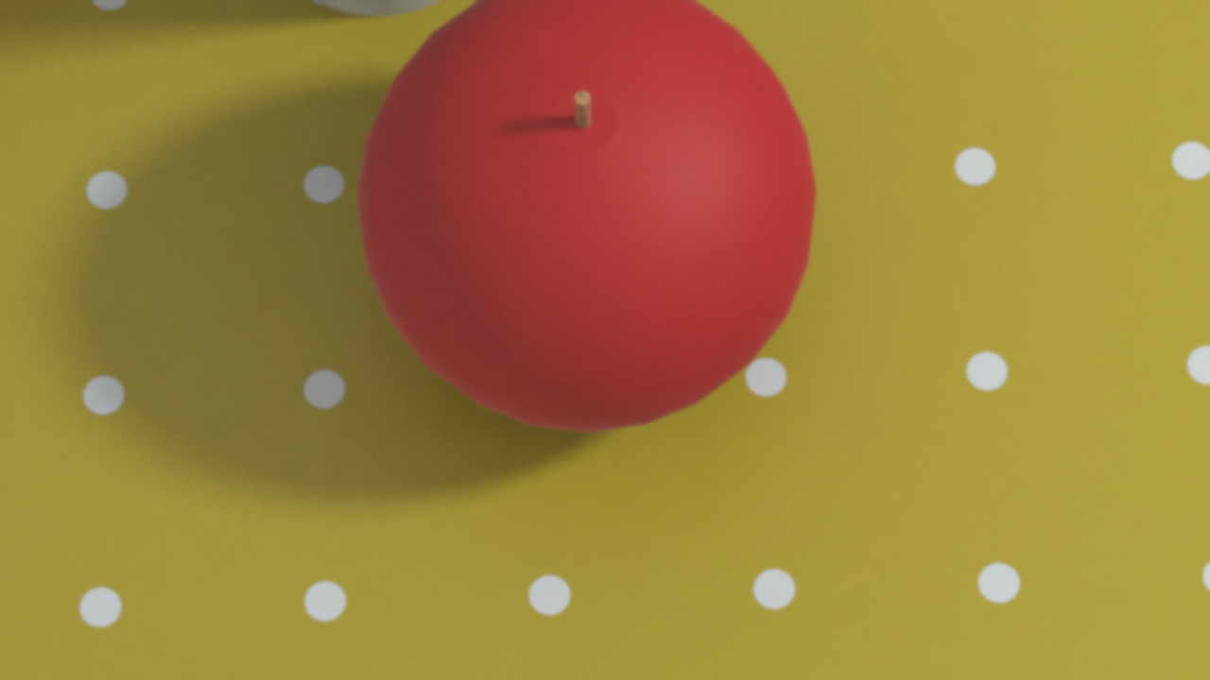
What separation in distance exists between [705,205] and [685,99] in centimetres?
1.8

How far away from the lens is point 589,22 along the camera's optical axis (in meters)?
0.73

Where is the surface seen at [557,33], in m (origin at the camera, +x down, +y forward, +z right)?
(-0.051, 0.727, -0.008)

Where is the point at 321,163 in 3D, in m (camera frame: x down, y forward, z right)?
(-0.032, 0.795, -0.052)

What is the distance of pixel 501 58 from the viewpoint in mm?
727

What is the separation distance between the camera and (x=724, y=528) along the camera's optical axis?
0.77m

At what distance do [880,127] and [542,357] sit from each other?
102 millimetres

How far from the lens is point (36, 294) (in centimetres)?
78.7

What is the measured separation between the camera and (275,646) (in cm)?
76.5

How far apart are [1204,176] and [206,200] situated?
18.1cm

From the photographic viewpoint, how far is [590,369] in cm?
72.6

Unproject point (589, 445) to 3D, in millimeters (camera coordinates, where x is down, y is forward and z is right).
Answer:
(19, 776, -3)

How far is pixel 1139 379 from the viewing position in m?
0.78

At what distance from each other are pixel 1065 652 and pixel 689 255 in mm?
105

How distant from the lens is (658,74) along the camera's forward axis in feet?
2.38

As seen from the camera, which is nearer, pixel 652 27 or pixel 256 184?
pixel 652 27

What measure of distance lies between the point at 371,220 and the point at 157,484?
71 mm

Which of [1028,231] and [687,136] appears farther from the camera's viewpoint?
[1028,231]

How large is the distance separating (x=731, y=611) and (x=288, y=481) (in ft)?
0.27

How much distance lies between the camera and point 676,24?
73.3 centimetres

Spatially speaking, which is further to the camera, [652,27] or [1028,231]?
[1028,231]
